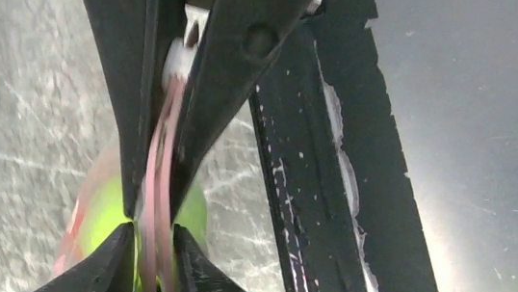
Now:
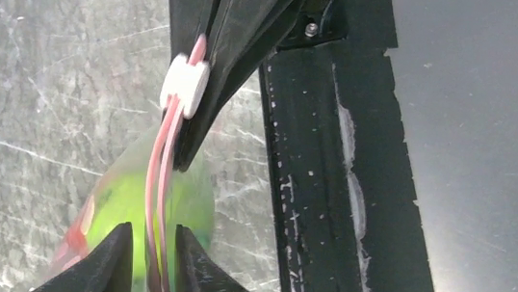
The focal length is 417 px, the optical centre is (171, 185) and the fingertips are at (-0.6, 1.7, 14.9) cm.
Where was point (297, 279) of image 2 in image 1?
[296, 261]
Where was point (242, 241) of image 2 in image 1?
[239, 228]
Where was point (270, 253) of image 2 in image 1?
[268, 238]
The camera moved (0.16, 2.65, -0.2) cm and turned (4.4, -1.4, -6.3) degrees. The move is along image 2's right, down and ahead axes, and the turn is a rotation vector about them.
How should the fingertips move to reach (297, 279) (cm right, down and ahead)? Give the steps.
Match in image 1: (296, 261)
Lens distortion: small
With the camera's turn undone = (296, 261) rotated by (-4.4, 1.4, 6.3) degrees = (298, 310)
Disparity in y = 310 - 279 = 31 px
Pixels from centre = 310 - 185 = 125 px
Depth = (focal length × move down - pixels from centre × move ahead) / disparity = (417 × 2.65 - 125 × (-0.2)) / 31 = (1105.05 - (-25)) / 31 = 1130.05 / 31 = 36.5 cm
Right of the camera = (x - centre x) × depth / focal length = (297 - 171) × 36.5 / 417 = 11.0 cm
Down from the camera = (y - centre y) × depth / focal length = (279 - 185) × 36.5 / 417 = 8.2 cm
Offset = (right, down, depth) - fingertips = (11.0, 8.2, 36.5) - (-0.6, 1.7, 14.9) = (11.6, 6.5, 21.6) cm
Between the fingers? no
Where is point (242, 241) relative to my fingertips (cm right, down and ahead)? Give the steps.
Match in image 1: (239, 228)
Lens distortion: small
With the camera's turn undone = (239, 228) rotated by (-4.4, 1.4, 6.3) degrees = (243, 269)
Disparity in y = 269 - 241 = 28 px
Pixels from centre = 269 - 185 = 84 px
Depth = (focal length × move down - pixels from centre × move ahead) / disparity = (417 × 2.65 - 84 × (-0.2)) / 28 = (1105.05 - (-16.8)) / 28 = 1121.85 / 28 = 40.1 cm
Right of the camera = (x - centre x) × depth / focal length = (242 - 171) × 40.1 / 417 = 6.8 cm
Down from the camera = (y - centre y) × depth / focal length = (241 - 185) × 40.1 / 417 = 5.4 cm
Offset = (right, down, depth) - fingertips = (6.8, 5.4, 40.1) - (-0.6, 1.7, 14.9) = (7.4, 3.7, 25.2) cm
Between the fingers? no
